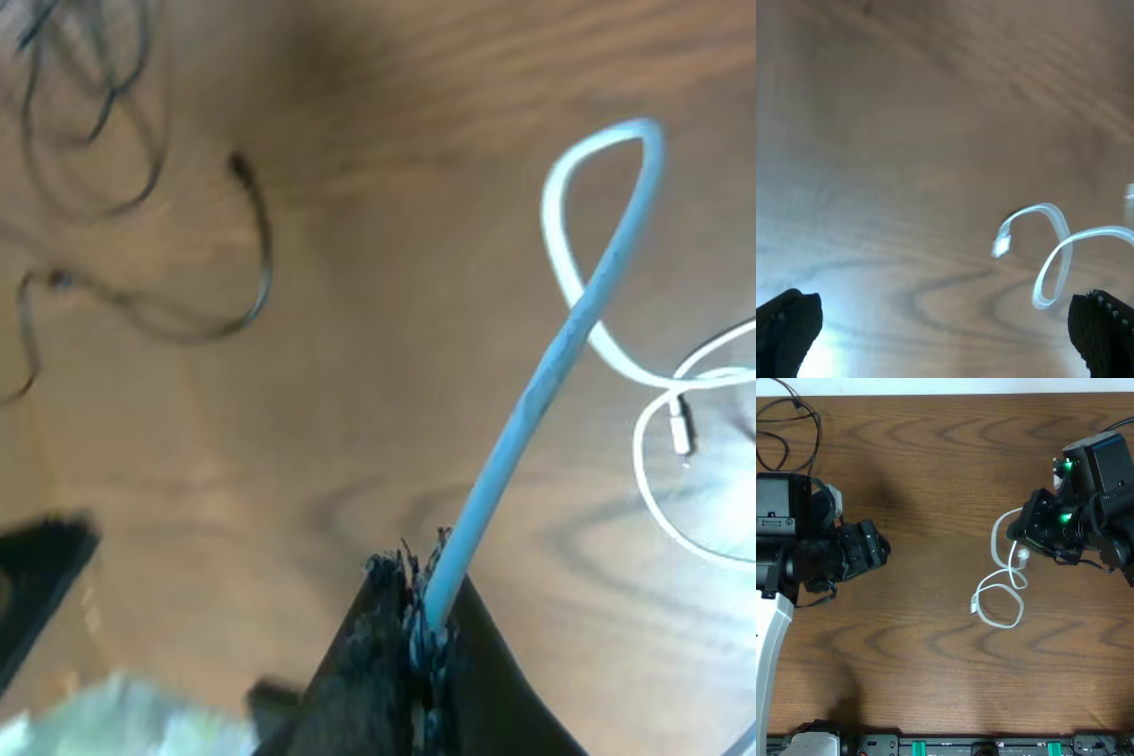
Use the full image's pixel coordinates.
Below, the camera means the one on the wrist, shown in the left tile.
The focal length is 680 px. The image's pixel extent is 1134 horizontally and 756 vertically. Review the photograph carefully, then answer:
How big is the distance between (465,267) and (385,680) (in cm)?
33.6

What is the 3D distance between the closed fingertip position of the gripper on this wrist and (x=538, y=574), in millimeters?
327

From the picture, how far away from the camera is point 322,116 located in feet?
1.400

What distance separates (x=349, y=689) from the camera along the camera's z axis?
61mm

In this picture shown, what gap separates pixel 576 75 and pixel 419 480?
25.4 centimetres

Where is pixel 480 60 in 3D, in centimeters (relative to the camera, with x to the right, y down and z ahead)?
(5.3, -16.4, 34.7)

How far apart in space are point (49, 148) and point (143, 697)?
0.633 m

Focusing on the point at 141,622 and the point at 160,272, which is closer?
the point at 160,272

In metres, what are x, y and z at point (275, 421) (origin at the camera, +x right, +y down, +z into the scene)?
(-0.078, 0.033, 0.530)

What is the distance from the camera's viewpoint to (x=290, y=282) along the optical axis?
1.582ft

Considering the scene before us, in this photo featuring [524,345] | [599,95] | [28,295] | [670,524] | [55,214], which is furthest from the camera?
[28,295]

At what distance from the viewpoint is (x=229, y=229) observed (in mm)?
513

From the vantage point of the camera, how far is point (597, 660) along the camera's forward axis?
385 millimetres

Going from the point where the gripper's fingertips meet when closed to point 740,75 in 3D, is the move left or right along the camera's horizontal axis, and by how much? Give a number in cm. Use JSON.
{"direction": "right", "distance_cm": 14.5}

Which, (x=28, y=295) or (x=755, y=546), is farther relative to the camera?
(x=28, y=295)

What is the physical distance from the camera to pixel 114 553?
78.9cm

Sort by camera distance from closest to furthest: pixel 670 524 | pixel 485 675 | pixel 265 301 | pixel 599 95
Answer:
pixel 485 675
pixel 599 95
pixel 670 524
pixel 265 301

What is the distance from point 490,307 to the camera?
378mm

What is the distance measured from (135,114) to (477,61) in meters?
0.330

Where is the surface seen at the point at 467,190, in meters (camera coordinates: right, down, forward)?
(0.049, -0.102, 0.370)

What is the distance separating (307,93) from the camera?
0.431 meters

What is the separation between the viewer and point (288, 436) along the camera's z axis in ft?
1.720

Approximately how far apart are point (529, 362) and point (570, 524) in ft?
0.306

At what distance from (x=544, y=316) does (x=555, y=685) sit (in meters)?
0.227

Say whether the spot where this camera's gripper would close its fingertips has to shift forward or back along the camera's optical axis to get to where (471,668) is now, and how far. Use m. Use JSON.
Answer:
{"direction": "back", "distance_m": 0.031}

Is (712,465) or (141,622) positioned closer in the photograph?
(712,465)

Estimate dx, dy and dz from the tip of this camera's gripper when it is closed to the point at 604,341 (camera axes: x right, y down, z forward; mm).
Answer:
(110, -53, 243)
